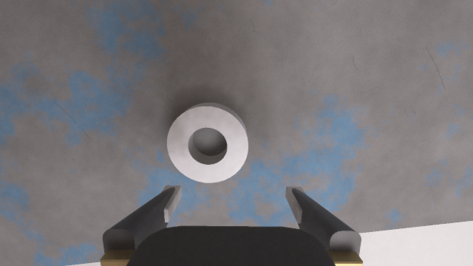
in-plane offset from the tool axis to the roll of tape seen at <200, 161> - Left: 28 mm, up: 9 mm.
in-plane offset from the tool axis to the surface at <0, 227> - Left: 241 mm, down: 71 mm.
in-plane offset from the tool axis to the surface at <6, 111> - Left: 198 mm, up: 50 mm.
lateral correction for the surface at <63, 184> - Left: 165 mm.
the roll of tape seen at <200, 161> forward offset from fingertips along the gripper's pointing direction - 35 mm.
